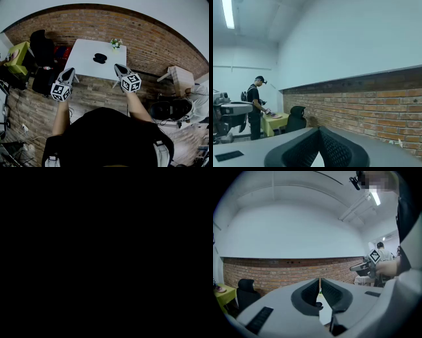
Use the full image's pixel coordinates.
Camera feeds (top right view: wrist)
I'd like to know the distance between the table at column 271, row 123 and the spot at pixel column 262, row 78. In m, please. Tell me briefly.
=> ~1.09 metres
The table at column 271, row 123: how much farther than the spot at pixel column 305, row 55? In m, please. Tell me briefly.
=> By about 0.26 metres.
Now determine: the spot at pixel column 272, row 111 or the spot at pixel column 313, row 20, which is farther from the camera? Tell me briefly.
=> It would be the spot at pixel column 272, row 111.
